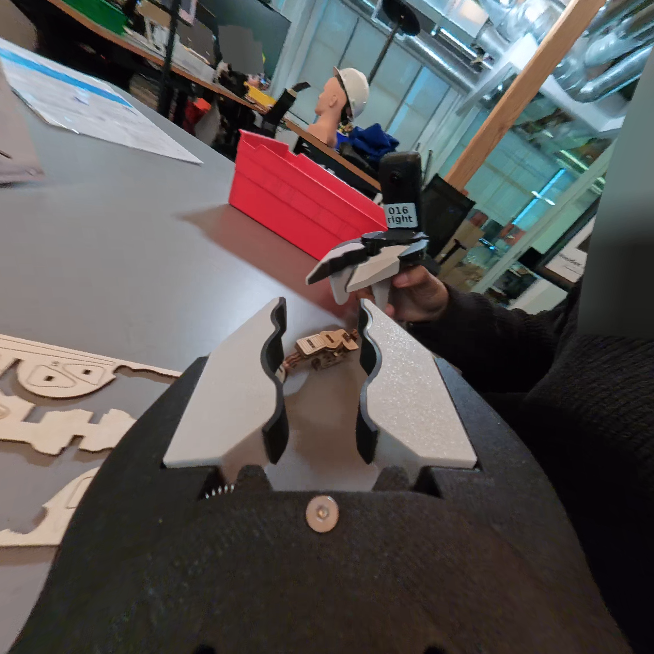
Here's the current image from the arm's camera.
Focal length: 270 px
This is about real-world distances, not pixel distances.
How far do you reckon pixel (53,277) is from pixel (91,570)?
21.5 cm
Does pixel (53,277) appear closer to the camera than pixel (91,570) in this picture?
No
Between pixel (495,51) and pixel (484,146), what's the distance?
264.4 cm
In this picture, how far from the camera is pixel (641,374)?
19.0 cm
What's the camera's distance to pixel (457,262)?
411.0 cm
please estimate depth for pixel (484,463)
6.3 cm
